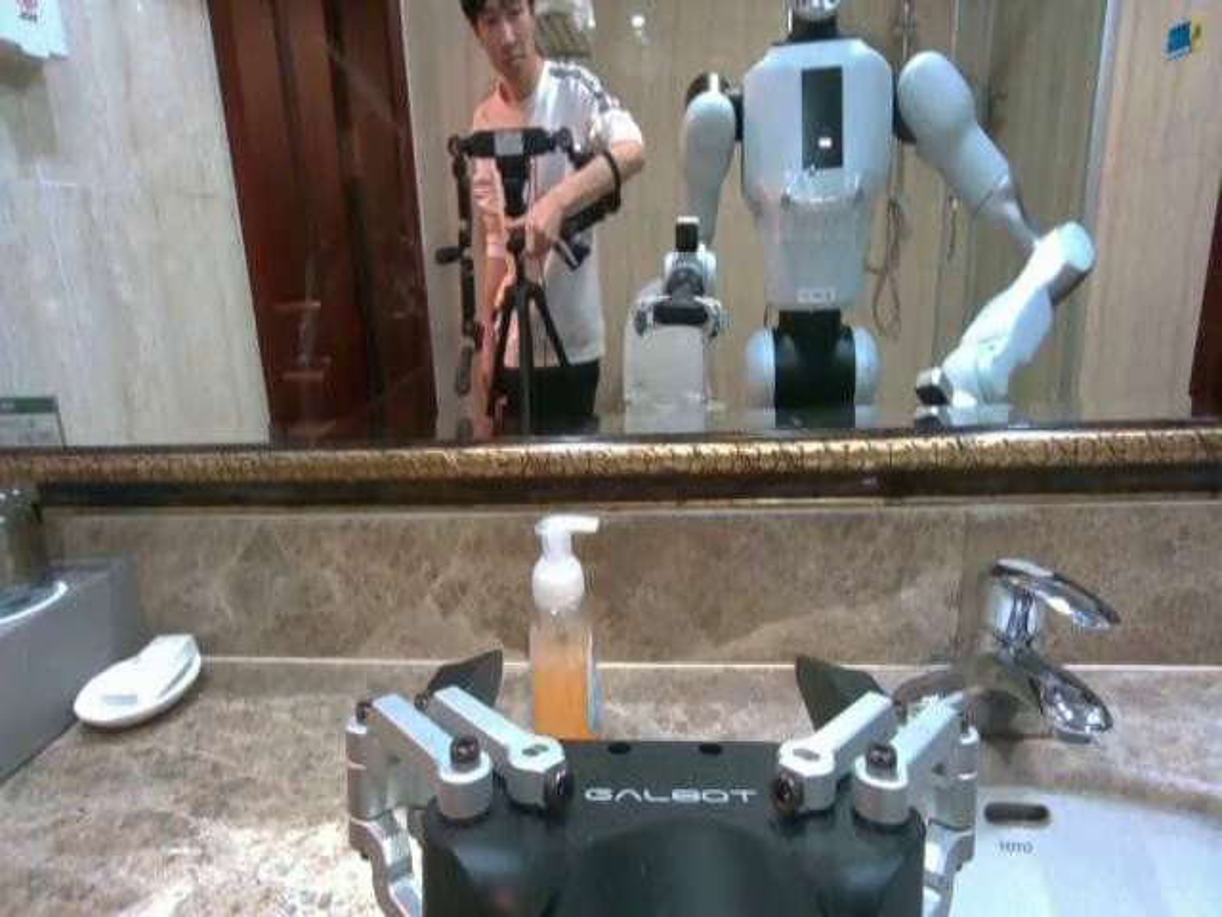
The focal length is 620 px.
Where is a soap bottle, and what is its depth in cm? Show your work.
Position in the image: (558, 640)
Edge pixels: (531, 626), (590, 626)
Size in pixels = 590 - 531 = 59 px
Actual size ≈ 4.7 cm
Depth = focal length × actual size / size in pixels = 620 × 4.7 / 59 = 49.4 cm
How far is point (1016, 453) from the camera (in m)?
0.531
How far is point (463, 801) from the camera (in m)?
0.118
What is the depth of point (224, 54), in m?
1.112
